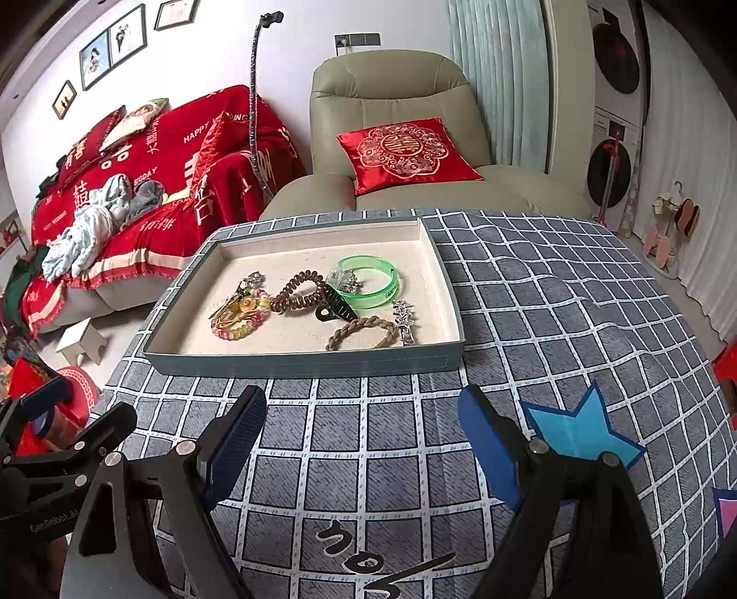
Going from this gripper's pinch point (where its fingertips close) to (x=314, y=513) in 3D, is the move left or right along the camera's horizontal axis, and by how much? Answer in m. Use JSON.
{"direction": "left", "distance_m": 0.030}

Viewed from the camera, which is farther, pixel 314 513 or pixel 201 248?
pixel 201 248

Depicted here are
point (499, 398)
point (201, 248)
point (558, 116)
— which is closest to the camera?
point (499, 398)

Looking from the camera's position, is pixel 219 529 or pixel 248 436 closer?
pixel 248 436

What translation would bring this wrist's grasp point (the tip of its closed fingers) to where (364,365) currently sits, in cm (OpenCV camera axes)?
(0.2, 0.0, 7.7)

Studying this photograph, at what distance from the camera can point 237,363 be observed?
0.685 feet

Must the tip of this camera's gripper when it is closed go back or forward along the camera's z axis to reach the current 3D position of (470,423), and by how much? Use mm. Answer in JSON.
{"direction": "back", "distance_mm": 34}

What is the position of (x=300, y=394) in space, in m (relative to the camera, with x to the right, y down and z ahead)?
(-0.047, 0.062, 0.213)

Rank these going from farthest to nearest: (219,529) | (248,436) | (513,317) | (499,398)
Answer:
(513,317) > (499,398) > (219,529) > (248,436)

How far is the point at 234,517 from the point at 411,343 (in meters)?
0.193

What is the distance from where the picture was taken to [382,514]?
0.142 metres

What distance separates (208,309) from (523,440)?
32.5cm

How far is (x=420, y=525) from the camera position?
133mm

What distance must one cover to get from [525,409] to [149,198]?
1.646 meters

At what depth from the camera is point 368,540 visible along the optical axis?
129mm

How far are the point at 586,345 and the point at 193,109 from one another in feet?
5.830

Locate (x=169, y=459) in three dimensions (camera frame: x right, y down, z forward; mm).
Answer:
(-56, 42, 61)

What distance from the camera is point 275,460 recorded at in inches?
6.80

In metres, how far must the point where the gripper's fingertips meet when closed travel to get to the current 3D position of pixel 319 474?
0.082

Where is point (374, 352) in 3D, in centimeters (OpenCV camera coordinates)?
(0.9, 2.6, 19.5)

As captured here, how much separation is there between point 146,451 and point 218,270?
260mm

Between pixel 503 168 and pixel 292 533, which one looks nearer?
pixel 292 533

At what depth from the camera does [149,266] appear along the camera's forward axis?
86.6 cm

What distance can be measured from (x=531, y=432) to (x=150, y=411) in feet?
1.075

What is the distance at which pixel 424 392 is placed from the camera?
20.2 cm

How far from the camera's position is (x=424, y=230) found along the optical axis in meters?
0.322

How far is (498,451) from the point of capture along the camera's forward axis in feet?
0.238
